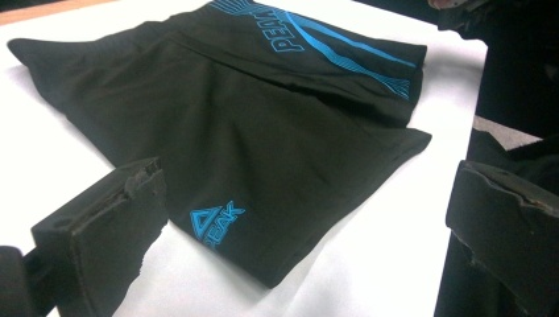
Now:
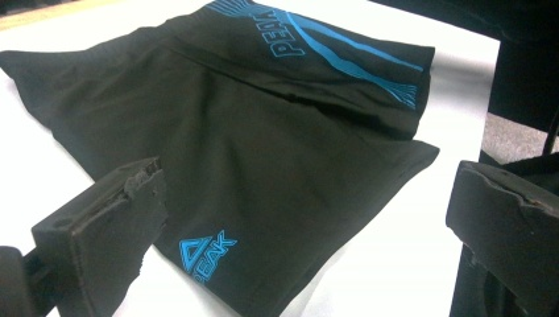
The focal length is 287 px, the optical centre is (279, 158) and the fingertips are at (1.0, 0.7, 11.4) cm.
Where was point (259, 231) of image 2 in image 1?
[265, 203]
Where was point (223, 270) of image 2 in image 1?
[233, 234]
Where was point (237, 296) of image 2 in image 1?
[246, 256]
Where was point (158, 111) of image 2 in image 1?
[166, 98]
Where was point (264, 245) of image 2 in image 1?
[270, 214]
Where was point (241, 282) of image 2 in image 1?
[250, 245]
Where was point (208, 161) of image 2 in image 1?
[215, 143]
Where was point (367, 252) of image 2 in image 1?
[365, 225]
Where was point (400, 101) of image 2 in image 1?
[395, 92]
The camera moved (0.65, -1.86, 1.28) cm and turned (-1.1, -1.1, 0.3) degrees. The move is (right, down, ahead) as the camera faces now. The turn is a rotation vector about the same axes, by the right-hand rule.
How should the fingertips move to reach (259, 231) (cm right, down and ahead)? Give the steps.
Match in image 1: (265, 203)
Lens distortion: small
Without the rotation = (265, 203) rotated by (1.1, 1.1, -0.3) degrees = (271, 197)
Shift in y = 197 - 231 = -34 px
Pixels from centre = 197 - 158 = 39 px
Depth = (focal length × move down - pixels from centre × move ahead) / shift = (287 × (-1.86) - 39 × 1.28) / (-34) = (-533.82 - 49.92) / (-34) = -583.74 / (-34) = 17.2 cm
Right of the camera = (x - centre x) × depth / focal length = (259 - 279) × 17.2 / 287 = -1.2 cm
Down from the camera = (y - centre y) × depth / focal length = (231 - 158) × 17.2 / 287 = 4.4 cm
Offset = (right, down, depth) - fingertips = (-1.2, 4.4, 17.2) - (1.0, 0.7, 11.4) = (-2.2, 3.7, 5.8) cm
Between the fingers? no
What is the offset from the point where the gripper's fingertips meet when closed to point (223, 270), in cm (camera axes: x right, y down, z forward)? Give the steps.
Match in image 1: (233, 234)
Lens distortion: small
Without the rotation = (233, 234) rotated by (1.1, 1.1, -0.3) degrees = (239, 228)
Shift in y = 228 - 270 = -42 px
Pixels from centre = 228 - 158 = 70 px
Depth = (focal length × move down - pixels from centre × move ahead) / shift = (287 × (-1.86) - 70 × 1.28) / (-42) = (-533.82 - 89.6) / (-42) = -623.42 / (-42) = 14.8 cm
Right of the camera = (x - centre x) × depth / focal length = (223 - 279) × 14.8 / 287 = -2.9 cm
Down from the camera = (y - centre y) × depth / focal length = (270 - 158) × 14.8 / 287 = 5.8 cm
Offset = (right, down, depth) - fingertips = (-2.9, 5.8, 14.8) - (1.0, 0.7, 11.4) = (-3.9, 5.1, 3.4) cm
Between the fingers? no
